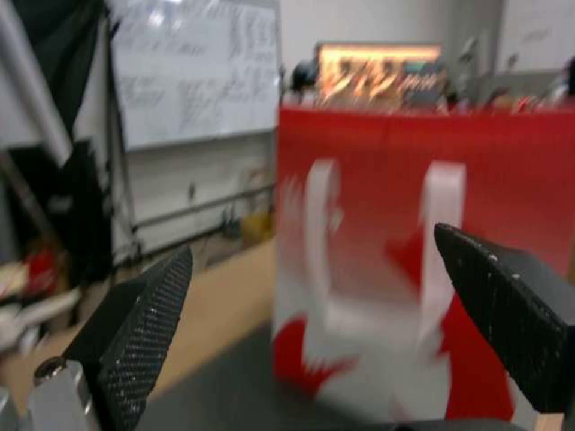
The spot at [236, 191] is how far from the camera?
A) 5.2 metres B) 3.0 metres C) 1.0 metres D) 1.8 metres
Answer: B
depth check: the spot at [380, 23] vs the bag located at [419, 269], which is farther
A) the spot at [380, 23] B) the bag located at [419, 269]
Answer: A
Tell me the distance from the camera to the spot at [265, 231].
A) 2.1 metres B) 4.3 metres
Answer: A
